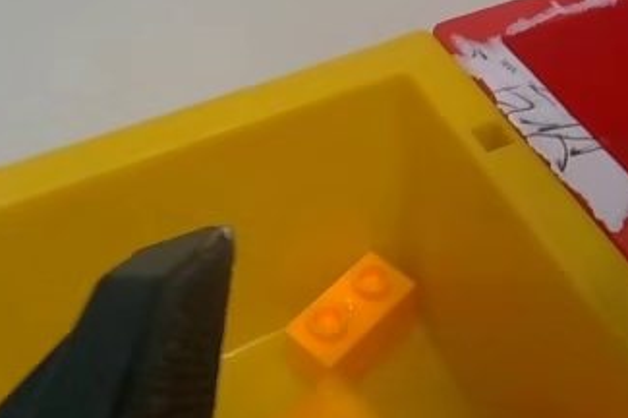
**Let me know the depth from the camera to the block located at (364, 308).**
18.7 centimetres

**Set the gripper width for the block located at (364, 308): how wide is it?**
1.9 centimetres

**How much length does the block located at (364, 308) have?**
3.0 centimetres

